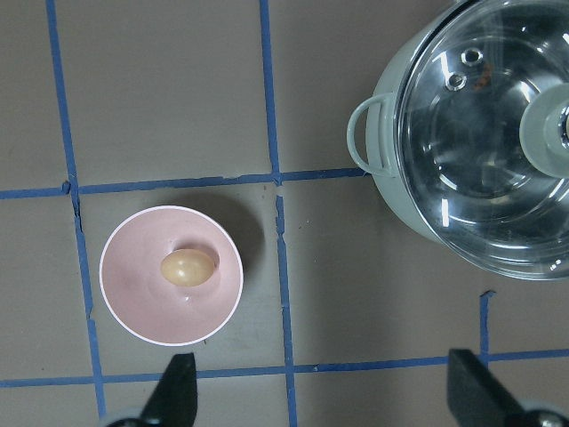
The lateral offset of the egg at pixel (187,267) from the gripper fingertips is 12.4 centimetres left.
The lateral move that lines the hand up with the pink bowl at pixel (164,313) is 15.4 centimetres left.
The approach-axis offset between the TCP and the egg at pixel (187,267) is 28.9 centimetres.
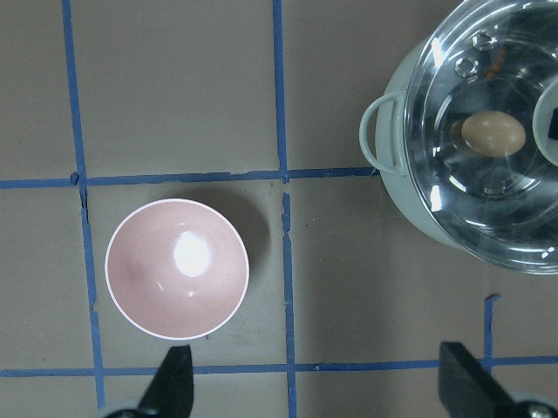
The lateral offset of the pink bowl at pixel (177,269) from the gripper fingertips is 13.7 centimetres left.
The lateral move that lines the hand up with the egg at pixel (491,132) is 18.2 centimetres right.
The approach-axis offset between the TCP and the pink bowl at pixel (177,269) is 31.0 centimetres.
